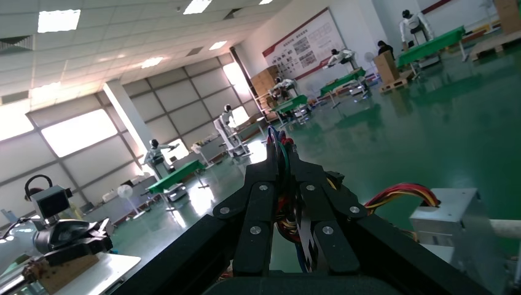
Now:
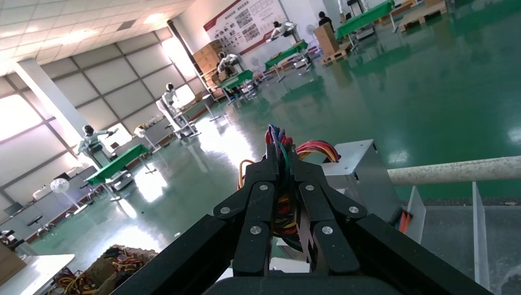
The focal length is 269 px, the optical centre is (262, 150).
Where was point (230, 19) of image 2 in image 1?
[288, 46]
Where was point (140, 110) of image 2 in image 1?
[198, 128]
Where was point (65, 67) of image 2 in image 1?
[141, 87]
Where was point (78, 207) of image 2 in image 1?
[137, 212]
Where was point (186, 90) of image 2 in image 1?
[241, 111]
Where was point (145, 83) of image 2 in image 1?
[205, 103]
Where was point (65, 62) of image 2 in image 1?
[141, 83]
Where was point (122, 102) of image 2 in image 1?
[183, 120]
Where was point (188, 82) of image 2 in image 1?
[243, 104]
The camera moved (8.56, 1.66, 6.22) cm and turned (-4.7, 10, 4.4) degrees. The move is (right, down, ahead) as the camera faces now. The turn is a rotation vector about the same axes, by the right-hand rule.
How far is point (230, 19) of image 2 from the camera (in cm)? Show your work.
Same point in image 1: (288, 46)
Lens distortion: small
Corrected for the turn = (288, 46) rotated by (4.7, -10, -4.4) degrees = (232, 20)
Disparity in x = 232 - 230 = 2 px, too small to triangulate
Depth by eye ≈ 874.3 cm
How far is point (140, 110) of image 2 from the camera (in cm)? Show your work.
Same point in image 1: (198, 128)
Lens distortion: small
Corrected for the turn = (198, 128) rotated by (4.7, -10, -4.4) degrees = (142, 111)
Disparity in x = 142 - 140 = 2 px, too small to triangulate
Depth by eye ≈ 846.7 cm
